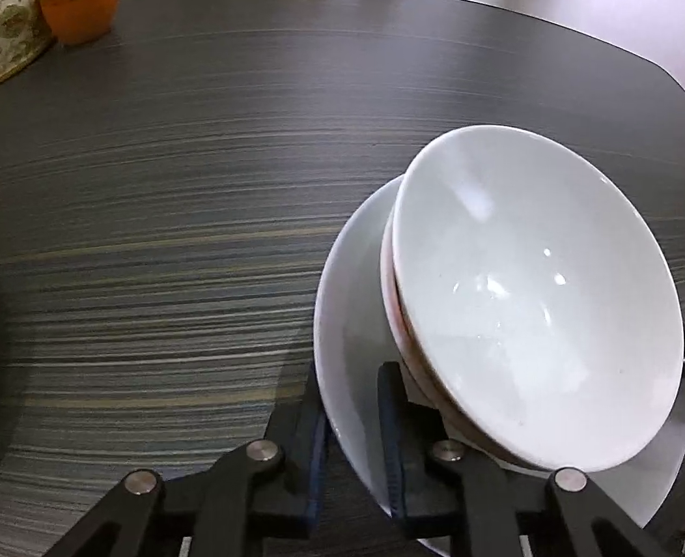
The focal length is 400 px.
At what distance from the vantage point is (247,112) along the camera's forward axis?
0.762 feet

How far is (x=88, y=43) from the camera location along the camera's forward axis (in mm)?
270

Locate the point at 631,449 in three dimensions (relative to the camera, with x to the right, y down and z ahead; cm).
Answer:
(7.7, 4.7, 7.9)

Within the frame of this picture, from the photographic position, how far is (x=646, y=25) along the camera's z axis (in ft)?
1.763

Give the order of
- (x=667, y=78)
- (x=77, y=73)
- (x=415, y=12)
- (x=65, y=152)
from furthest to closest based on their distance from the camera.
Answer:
(x=667, y=78) → (x=415, y=12) → (x=77, y=73) → (x=65, y=152)

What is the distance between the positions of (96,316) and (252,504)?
0.427ft

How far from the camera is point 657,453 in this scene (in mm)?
146

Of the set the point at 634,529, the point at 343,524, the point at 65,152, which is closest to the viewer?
the point at 634,529

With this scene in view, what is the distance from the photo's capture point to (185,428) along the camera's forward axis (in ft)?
0.452

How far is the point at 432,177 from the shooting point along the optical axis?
0.366 feet

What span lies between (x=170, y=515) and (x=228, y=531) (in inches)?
0.64

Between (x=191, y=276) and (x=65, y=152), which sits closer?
(x=191, y=276)

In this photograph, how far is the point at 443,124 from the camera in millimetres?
252

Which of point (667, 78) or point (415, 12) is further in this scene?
point (667, 78)

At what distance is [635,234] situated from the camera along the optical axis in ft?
0.390

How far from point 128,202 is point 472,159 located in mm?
168

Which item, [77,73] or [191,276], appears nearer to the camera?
[191,276]

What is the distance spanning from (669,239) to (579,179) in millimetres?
200

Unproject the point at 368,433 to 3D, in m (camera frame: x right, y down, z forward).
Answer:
(0.007, 0.039, 0.096)

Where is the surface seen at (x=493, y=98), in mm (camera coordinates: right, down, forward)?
(122, -145, 284)

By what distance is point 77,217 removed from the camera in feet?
0.583

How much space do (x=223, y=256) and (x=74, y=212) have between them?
0.094 m

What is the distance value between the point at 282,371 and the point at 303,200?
9.0cm
